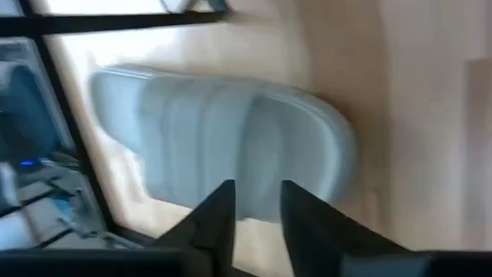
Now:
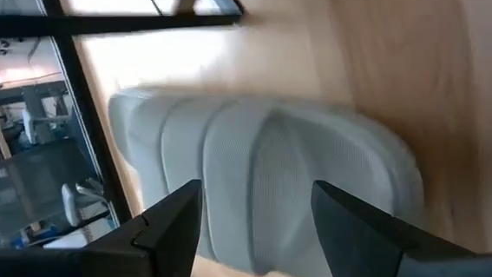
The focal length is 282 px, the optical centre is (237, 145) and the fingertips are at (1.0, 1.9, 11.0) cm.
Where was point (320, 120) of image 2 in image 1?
[292, 102]
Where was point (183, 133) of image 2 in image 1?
[186, 110]
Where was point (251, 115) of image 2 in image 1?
[241, 96]
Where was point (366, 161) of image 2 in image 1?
[323, 137]
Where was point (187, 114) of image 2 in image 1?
[190, 93]
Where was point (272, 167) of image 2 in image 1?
[255, 135]
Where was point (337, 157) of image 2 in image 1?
[303, 132]
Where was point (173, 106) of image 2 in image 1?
[177, 86]
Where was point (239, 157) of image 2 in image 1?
[233, 128]
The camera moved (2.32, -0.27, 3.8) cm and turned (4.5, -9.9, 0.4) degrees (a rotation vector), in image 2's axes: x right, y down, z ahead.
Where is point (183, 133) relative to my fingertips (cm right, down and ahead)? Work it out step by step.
In image 1: (186, 110)
Lens distortion: small
With the camera's turn undone = (186, 110) rotated by (-4.5, 9.9, -0.4) degrees = (235, 133)
Disparity in x = 235 - 183 = 52 px
Pixels from centre = 235 - 237 = -2 px
Depth = (focal length · move right - pixels from centre · move ahead) / disparity = (282 · 2.32 - (-2) · 3.8) / 52 = (654.24 - (-7.6)) / 52 = 661.84 / 52 = 12.7 cm
Right of the camera = (x - centre x) · depth / focal length = (183 - 237) · 12.7 / 282 = -2.4 cm
Down from the camera = (y - centre y) · depth / focal length = (133 - 145) · 12.7 / 282 = -0.5 cm
Offset = (right, down, depth) - fingertips = (-2.4, -0.5, 12.7) - (1.0, 1.9, 11.0) = (-3.4, -2.4, 1.7) cm
If I closed now, would that point be between the fingertips? no
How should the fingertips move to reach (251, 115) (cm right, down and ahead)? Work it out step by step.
In image 1: (241, 96)
Lens distortion: small
With the camera's turn undone = (241, 96) rotated by (-4.5, 9.9, -0.4) degrees = (290, 118)
Disparity in x = 290 - 251 = 39 px
Pixels from centre = 290 - 237 = 53 px
Depth = (focal length · move right - pixels from centre · move ahead) / disparity = (282 · 2.32 - 53 · 3.8) / 39 = (654.24 - 201.4) / 39 = 452.84 / 39 = 11.6 cm
Right of the camera = (x - centre x) · depth / focal length = (251 - 237) · 11.6 / 282 = 0.6 cm
Down from the camera = (y - centre y) · depth / focal length = (115 - 145) · 11.6 / 282 = -1.2 cm
Offset = (right, down, depth) - fingertips = (0.6, -1.2, 11.6) - (1.0, 1.9, 11.0) = (-0.4, -3.1, 0.6) cm
If I closed now, would that point be between the fingertips? no
